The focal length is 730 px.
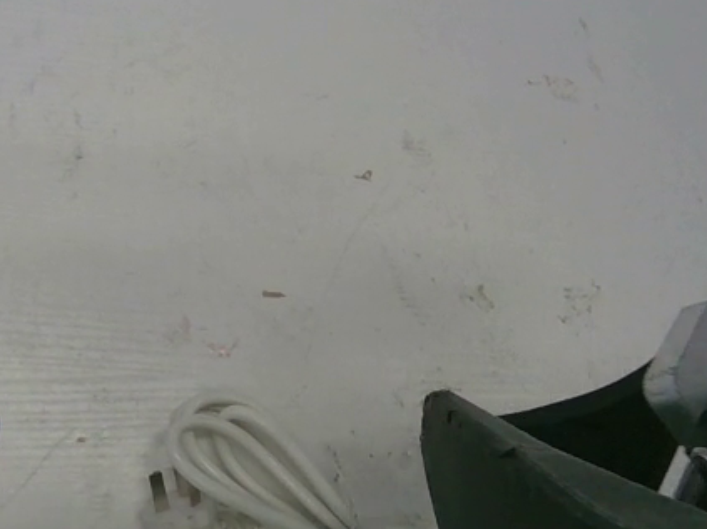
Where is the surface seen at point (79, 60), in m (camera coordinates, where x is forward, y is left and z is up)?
(0.378, 0.147, 0.110)

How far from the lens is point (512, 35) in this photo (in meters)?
0.501

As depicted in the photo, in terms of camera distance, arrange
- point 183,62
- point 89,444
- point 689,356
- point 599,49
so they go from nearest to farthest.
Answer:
point 689,356 → point 89,444 → point 183,62 → point 599,49

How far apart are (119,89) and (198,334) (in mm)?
140

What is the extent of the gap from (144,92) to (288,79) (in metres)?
0.085

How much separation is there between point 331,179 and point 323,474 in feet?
0.538

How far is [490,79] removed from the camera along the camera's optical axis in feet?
1.588

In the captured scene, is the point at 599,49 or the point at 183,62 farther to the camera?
the point at 599,49

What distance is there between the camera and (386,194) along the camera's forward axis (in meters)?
0.430

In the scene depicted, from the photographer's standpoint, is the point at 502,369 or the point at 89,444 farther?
the point at 502,369

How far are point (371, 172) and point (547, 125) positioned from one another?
0.131 meters

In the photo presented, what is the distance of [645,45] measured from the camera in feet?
1.790

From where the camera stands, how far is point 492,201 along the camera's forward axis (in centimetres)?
45.8

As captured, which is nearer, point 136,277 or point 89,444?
point 89,444

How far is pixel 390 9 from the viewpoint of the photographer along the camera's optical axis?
0.469 m

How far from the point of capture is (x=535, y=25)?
51.2cm

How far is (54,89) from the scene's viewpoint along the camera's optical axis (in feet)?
1.208

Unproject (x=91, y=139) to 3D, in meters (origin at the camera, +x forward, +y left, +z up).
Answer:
(0.368, 0.138, 0.066)

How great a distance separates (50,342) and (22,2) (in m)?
0.187

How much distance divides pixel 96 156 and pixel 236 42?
0.360 ft

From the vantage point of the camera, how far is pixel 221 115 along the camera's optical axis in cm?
40.2

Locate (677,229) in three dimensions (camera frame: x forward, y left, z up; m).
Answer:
(0.509, -0.205, 0.021)

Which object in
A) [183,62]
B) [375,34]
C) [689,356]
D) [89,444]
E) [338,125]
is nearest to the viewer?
[689,356]
